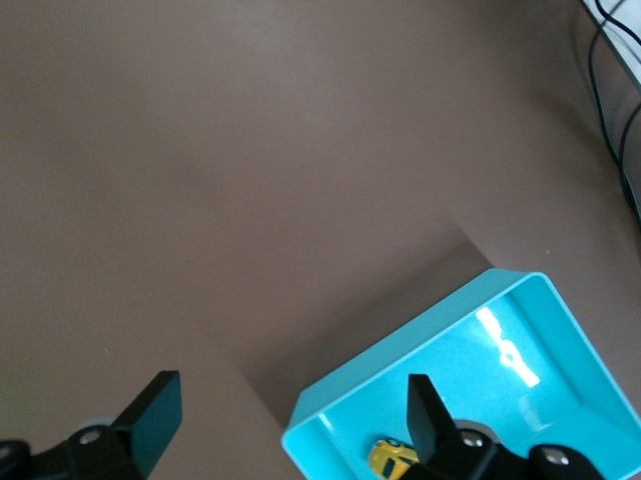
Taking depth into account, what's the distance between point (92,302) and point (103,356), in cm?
7.2
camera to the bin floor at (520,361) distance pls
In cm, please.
48.9
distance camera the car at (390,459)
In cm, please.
47.1
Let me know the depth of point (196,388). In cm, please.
50.0
